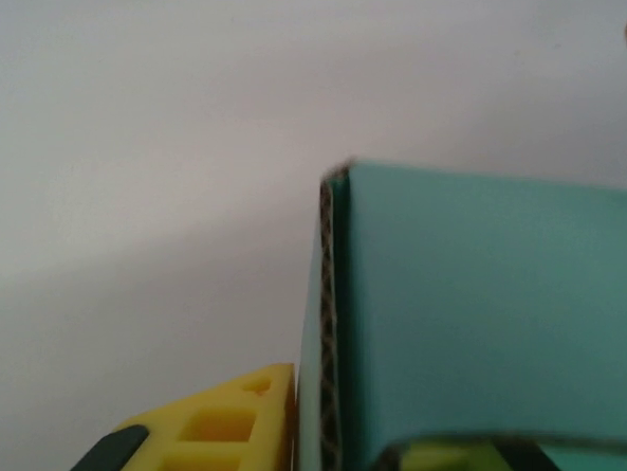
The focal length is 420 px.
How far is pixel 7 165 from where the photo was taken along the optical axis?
0.19 m

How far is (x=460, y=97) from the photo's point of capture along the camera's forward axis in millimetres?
271

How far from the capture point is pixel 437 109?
0.26 meters

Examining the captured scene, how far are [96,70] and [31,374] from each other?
0.20m

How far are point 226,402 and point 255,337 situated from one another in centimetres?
7.0

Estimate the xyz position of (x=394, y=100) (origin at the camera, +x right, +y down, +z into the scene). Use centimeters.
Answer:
(5.2, -8.6, 26.2)

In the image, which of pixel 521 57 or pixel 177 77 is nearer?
pixel 177 77

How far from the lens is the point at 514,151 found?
0.23m

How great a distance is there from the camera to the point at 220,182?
0.20 meters

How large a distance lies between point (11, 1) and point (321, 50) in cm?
24.2

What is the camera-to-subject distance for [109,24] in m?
0.30

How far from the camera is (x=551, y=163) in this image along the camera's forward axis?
0.751ft

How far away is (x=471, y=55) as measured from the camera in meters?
0.32

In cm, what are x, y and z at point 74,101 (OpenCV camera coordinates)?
(-13.5, -7.6, 23.1)

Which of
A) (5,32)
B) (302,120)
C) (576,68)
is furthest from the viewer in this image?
(576,68)

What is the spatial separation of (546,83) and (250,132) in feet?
0.73

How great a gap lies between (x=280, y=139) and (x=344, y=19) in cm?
18.5

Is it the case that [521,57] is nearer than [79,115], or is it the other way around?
[79,115]

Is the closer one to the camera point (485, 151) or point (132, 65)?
point (485, 151)

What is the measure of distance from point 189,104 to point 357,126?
9.8 centimetres

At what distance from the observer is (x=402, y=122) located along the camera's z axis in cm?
24.5

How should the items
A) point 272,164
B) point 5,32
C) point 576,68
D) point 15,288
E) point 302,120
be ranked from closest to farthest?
point 15,288
point 272,164
point 302,120
point 5,32
point 576,68

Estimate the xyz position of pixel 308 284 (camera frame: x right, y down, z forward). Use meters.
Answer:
(-0.002, 0.019, 0.160)
